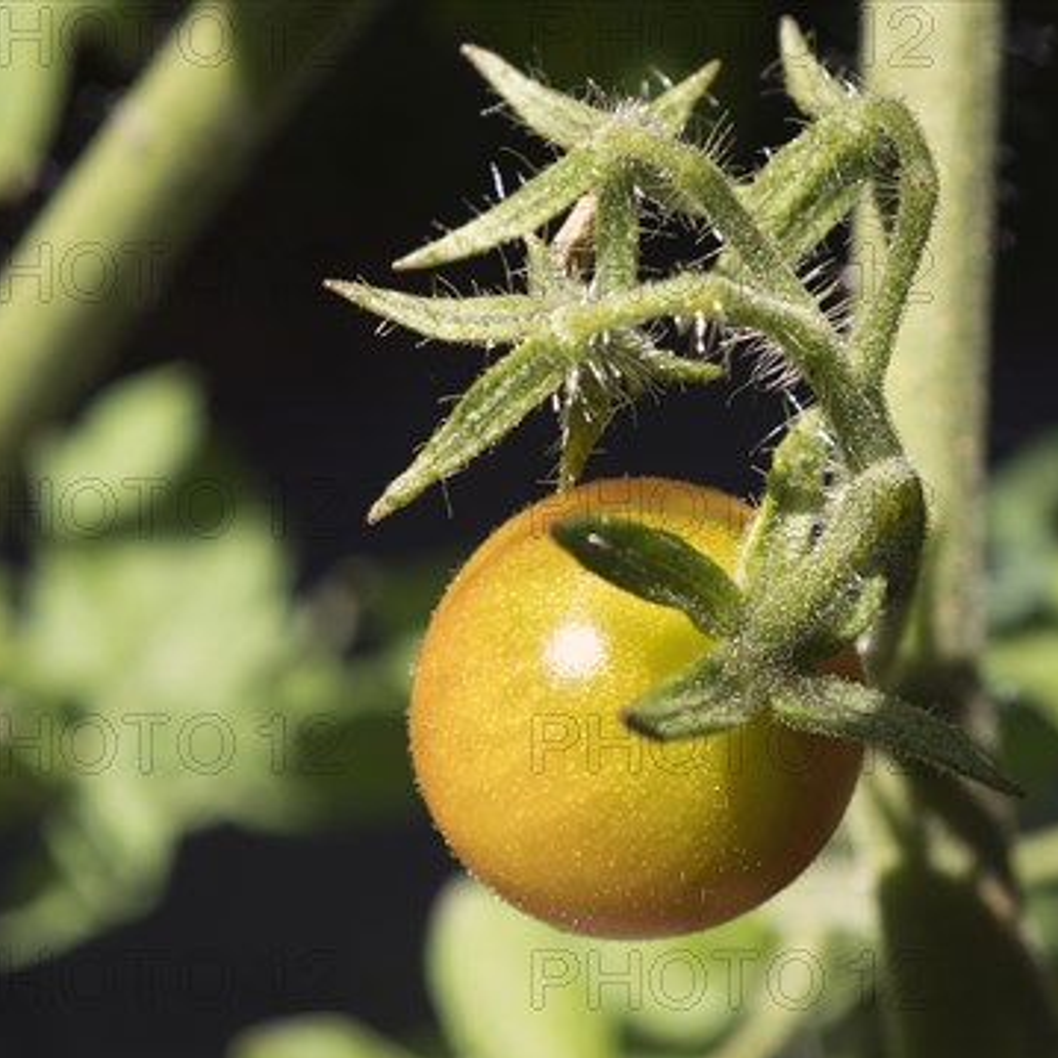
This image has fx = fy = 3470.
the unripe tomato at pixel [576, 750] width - 2.3 cm
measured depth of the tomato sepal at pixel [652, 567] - 17.0 cm
